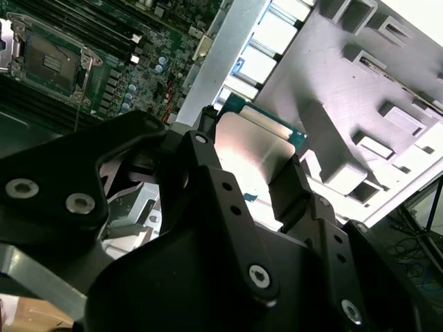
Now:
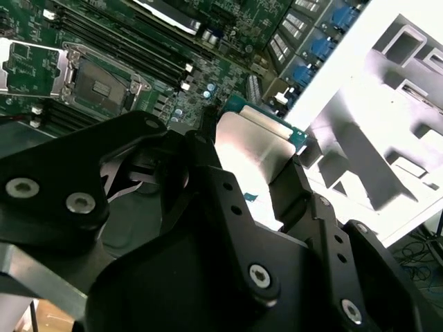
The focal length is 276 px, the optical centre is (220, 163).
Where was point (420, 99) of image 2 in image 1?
[379, 72]
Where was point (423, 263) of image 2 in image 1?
[416, 259]
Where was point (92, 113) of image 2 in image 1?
[45, 90]
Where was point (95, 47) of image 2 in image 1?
[41, 18]
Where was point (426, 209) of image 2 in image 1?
[399, 193]
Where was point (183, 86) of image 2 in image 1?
[132, 59]
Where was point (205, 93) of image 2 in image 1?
[157, 67]
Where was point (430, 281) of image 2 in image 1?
[424, 277]
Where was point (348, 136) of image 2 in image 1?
[310, 114]
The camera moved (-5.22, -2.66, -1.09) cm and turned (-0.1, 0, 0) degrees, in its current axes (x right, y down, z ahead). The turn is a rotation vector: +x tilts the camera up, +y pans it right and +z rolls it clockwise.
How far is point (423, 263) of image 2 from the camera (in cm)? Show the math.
Match in image 1: (416, 259)
Lens distortion: small
Without the rotation = (416, 259) rotated by (0.1, 0, 0) degrees = (416, 258)
Shift in x = 416 - 423 = -7 px, too small to triangulate
Estimated depth ≈ 173.0 cm
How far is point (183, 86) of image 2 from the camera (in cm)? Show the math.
Match in image 1: (132, 59)
Lens distortion: small
Without the rotation = (132, 59) rotated by (0.1, 0, 0) degrees = (132, 58)
Shift in x = 132 - 183 = -51 px
Pixels from centre = 132 - 220 = -88 px
Depth = (focal length × move right - pixels from centre × move ahead) / shift = (276 × (-5.22) - (-88) × (-1.09)) / (-51) = (-1440.72 - 95.92) / (-51) = -1536.64 / (-51) = 30.1 cm
